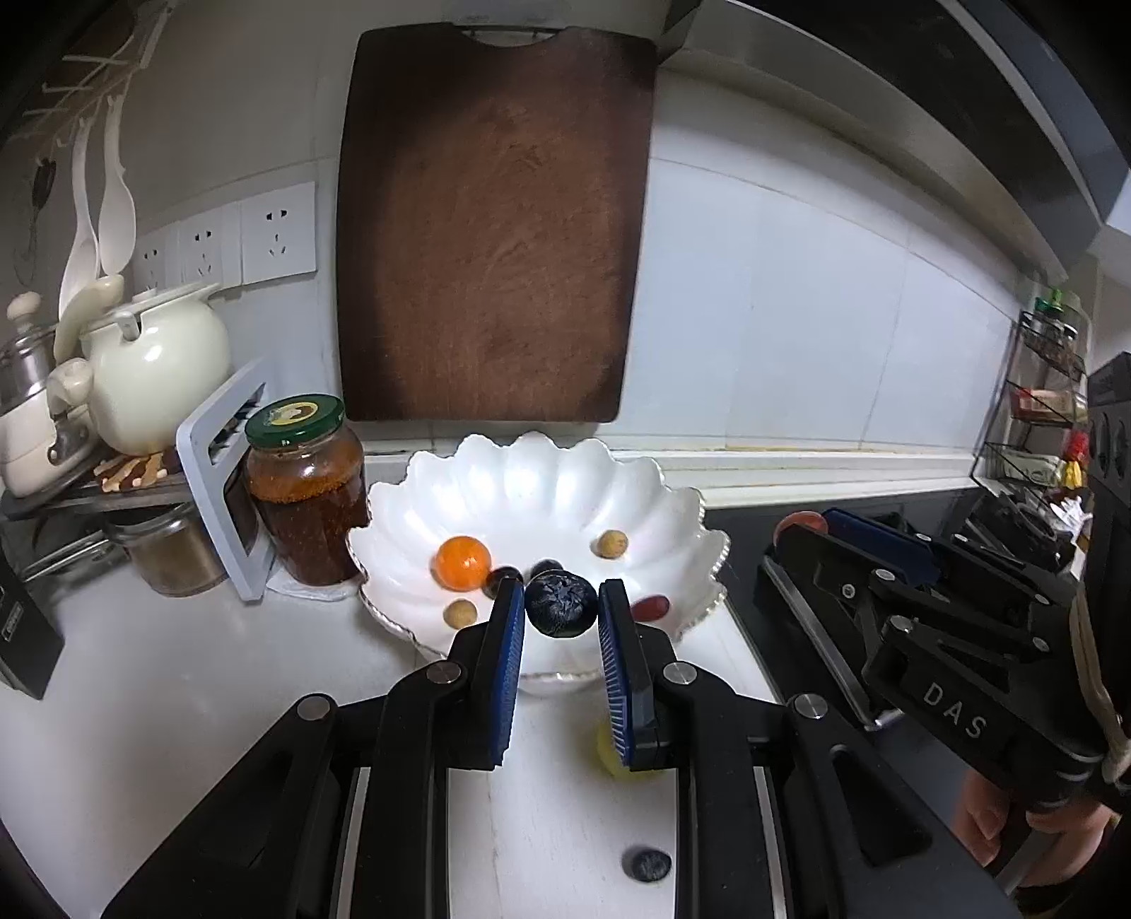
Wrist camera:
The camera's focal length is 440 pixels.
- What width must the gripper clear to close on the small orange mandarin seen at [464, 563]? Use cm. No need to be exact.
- 4 cm
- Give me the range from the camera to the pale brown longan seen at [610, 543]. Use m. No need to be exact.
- I'd say 0.37 m.
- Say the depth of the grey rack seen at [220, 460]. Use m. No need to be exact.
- Estimated at 0.25 m.
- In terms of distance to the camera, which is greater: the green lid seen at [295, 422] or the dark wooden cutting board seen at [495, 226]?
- The dark wooden cutting board is further.
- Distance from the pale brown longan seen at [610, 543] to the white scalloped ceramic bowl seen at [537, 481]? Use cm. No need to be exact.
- Looks like 11 cm.
